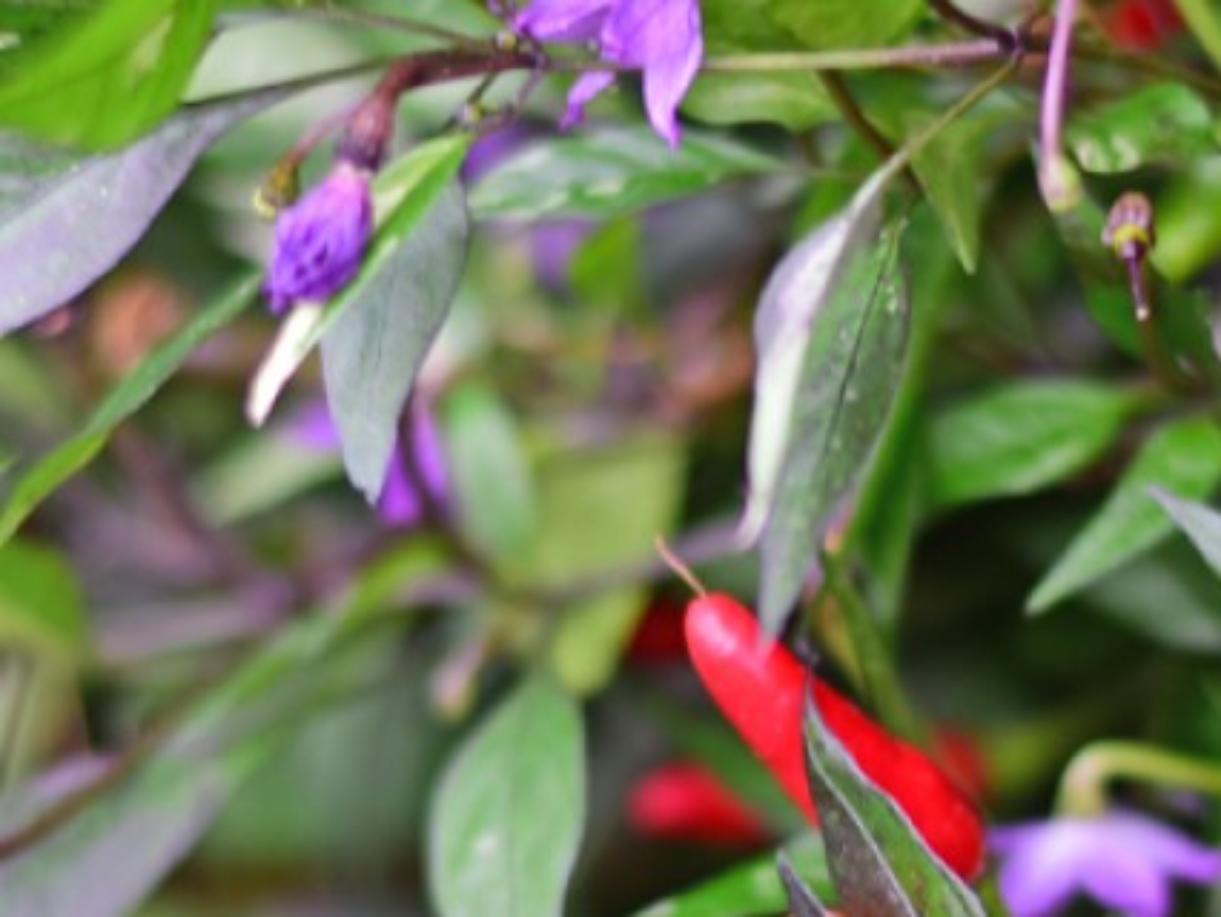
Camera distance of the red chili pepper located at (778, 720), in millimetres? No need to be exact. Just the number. 259
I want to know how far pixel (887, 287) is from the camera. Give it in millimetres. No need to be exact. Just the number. 249
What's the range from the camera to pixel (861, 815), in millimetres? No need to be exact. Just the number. 243
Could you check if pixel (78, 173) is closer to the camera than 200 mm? no
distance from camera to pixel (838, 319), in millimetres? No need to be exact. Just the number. 247
